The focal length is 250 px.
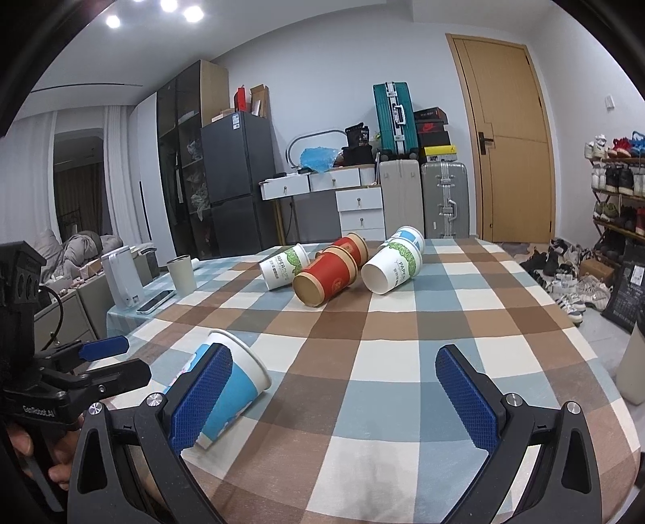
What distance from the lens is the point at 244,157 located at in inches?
72.09

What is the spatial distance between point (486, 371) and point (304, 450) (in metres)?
0.17

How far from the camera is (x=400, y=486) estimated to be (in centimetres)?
11.1

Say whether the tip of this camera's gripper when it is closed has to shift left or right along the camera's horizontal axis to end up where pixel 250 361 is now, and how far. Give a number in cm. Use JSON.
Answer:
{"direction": "left", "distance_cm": 6.6}

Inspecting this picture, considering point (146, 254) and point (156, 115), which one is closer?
point (146, 254)

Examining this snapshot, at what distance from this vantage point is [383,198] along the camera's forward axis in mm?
1744

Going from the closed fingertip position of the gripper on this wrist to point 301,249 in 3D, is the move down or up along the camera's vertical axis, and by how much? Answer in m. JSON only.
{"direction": "up", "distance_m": 0.090}

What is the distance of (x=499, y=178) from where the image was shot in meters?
1.81

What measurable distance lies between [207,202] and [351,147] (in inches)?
59.94

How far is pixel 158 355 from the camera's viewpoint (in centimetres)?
27.3

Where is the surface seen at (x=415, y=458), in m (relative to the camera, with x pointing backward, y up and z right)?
(-0.129, -0.123, 0.056)

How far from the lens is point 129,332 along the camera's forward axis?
661 mm

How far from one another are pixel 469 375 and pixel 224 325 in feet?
1.12

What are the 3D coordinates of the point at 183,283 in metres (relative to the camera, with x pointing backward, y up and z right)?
(-0.682, -0.014, -0.477)

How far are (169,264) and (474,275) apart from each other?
0.81 metres

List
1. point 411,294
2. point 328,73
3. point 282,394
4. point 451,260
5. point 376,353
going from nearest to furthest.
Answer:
1. point 282,394
2. point 376,353
3. point 411,294
4. point 451,260
5. point 328,73

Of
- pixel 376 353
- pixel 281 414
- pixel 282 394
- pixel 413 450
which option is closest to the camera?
pixel 413 450

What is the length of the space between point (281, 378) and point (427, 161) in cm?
189.2

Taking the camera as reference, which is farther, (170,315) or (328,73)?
(328,73)

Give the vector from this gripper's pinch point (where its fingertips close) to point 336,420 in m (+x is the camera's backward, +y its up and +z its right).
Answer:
(-0.046, -0.076, 0.001)

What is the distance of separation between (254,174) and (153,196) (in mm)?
1458

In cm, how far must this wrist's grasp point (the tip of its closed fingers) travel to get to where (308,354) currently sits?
14.4

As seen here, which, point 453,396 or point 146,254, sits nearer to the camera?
point 453,396

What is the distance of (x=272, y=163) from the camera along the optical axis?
2.23 m

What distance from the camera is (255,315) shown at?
0.37m

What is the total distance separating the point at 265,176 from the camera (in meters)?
2.14

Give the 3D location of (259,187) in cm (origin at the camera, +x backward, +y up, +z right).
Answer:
(-204.1, 81.9, -66.4)
